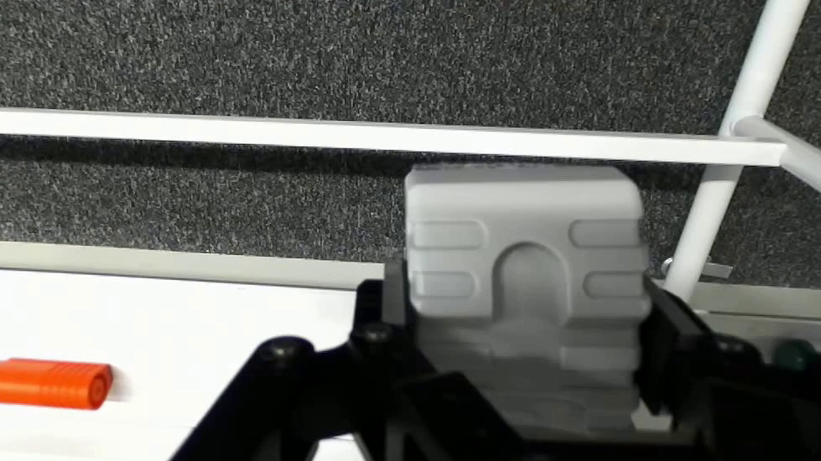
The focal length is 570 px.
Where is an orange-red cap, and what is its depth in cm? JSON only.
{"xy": [23, 381], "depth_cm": 21.6}
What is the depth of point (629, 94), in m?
0.79
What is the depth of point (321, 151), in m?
0.87
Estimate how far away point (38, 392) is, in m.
0.22
